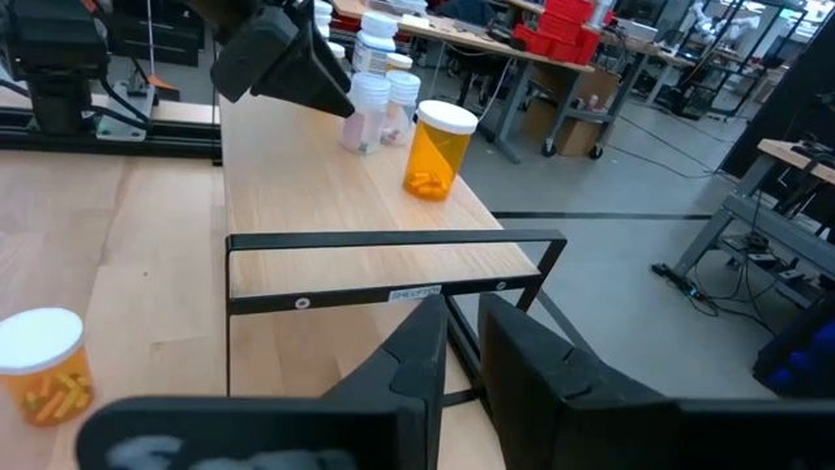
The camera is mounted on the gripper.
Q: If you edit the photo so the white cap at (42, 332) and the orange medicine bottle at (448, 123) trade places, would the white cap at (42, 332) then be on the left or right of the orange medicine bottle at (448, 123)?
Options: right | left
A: right
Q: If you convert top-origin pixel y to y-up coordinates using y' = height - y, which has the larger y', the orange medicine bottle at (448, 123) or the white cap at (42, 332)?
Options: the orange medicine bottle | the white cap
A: the orange medicine bottle
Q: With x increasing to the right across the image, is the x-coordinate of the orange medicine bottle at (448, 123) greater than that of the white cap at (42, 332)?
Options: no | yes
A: yes
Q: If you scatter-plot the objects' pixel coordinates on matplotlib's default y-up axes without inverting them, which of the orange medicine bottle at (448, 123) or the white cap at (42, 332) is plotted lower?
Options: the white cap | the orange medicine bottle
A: the orange medicine bottle
